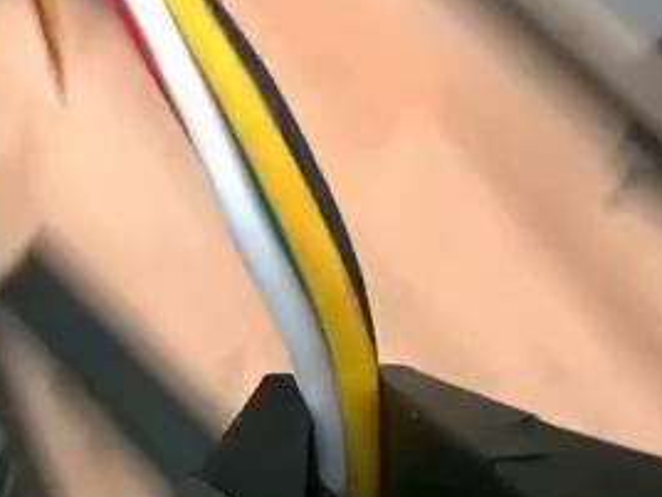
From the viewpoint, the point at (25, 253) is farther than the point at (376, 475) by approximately 40.3 cm.
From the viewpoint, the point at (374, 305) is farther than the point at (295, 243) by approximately 36.3 cm.
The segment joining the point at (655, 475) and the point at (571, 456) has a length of 0.7 cm.
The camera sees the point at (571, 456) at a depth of 7.0 cm.
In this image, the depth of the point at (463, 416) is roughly 8.2 cm.
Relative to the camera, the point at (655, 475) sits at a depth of 6.5 cm.
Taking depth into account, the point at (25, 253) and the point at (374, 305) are 22.7 cm apart.
